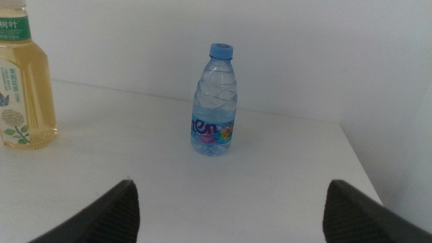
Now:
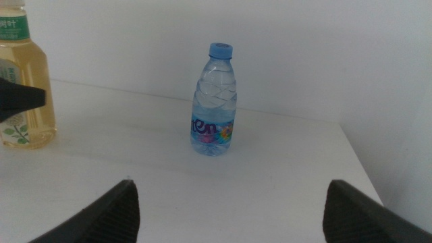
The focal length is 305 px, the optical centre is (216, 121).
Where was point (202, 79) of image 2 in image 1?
[203, 80]
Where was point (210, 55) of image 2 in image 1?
[210, 55]
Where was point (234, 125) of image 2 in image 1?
[234, 126]
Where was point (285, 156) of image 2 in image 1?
[286, 157]
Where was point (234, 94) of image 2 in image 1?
[234, 95]
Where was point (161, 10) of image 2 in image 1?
[162, 11]
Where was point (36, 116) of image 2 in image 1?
[37, 116]
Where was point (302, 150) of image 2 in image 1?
[302, 150]
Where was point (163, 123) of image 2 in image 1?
[163, 124]
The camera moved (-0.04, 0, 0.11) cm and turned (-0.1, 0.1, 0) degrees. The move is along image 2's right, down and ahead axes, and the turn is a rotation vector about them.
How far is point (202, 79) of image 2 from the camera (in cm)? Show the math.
Same point in image 1: (203, 80)
Lens distortion: small
Corrected for the turn = (203, 80) rotated by (0.1, -0.1, 0) degrees = (202, 79)
Shift in x = 202 - 202 = 0 px, too small to triangulate
Depth ≈ 42.6 cm
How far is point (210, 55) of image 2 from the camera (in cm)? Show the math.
Same point in image 1: (210, 55)
Lens distortion: small
Corrected for the turn = (210, 55) rotated by (0.1, -0.1, 0) degrees = (209, 54)
Shift in x = 209 - 210 = -1 px, too small to triangulate
Depth ≈ 40.9 cm
